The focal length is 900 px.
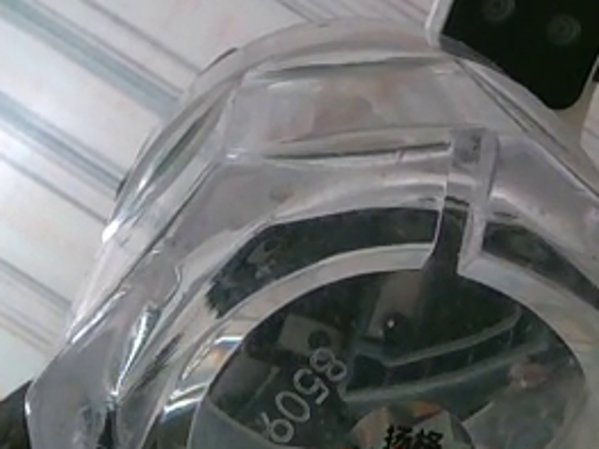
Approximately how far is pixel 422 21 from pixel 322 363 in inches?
21.24

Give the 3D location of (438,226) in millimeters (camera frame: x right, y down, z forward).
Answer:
(13, 0, 81)

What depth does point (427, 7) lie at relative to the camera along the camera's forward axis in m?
0.59

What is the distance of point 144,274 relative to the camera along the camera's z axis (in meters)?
0.08

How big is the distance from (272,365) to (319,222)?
0.01 m

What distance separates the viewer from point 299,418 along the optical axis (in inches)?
3.42

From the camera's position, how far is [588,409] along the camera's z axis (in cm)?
8.3

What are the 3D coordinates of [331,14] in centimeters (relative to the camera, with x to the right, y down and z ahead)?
(2.2, -14.5, 61.1)

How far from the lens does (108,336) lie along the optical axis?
0.08m

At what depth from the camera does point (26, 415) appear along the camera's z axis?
85 millimetres

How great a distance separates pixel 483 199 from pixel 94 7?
601 mm

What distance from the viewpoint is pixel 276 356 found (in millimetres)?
85

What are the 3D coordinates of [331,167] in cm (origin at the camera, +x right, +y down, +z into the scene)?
(0.3, -0.5, 8.3)

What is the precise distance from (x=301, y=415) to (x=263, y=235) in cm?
1.8

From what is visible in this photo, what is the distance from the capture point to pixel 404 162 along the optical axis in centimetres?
8.2

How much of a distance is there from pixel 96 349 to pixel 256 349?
1.4cm

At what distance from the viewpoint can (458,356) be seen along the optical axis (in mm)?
86
